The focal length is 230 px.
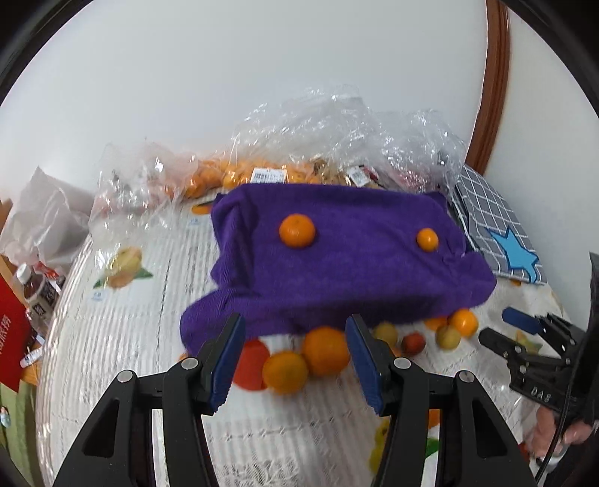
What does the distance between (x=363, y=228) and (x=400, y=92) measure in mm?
379

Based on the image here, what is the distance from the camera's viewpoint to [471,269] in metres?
0.26

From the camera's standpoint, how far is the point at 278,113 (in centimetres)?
35.0

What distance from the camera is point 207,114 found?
0.35m

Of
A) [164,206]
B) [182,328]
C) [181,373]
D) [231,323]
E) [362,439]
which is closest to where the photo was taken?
[181,373]

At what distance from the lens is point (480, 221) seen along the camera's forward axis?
343 millimetres

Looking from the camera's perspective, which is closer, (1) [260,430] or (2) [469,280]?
(1) [260,430]

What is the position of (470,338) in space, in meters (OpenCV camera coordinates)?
(0.201, 0.092, 0.198)

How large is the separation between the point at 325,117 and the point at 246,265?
0.33 m

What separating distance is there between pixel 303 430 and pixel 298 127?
44.1cm

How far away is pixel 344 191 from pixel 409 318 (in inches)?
8.39

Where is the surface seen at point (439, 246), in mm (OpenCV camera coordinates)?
(221, -20, 305)

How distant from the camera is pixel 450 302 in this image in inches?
8.14

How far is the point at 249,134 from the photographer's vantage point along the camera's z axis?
360 millimetres

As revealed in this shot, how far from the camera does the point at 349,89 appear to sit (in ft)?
1.24

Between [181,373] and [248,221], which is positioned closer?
[181,373]

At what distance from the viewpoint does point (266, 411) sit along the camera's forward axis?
5.76 inches
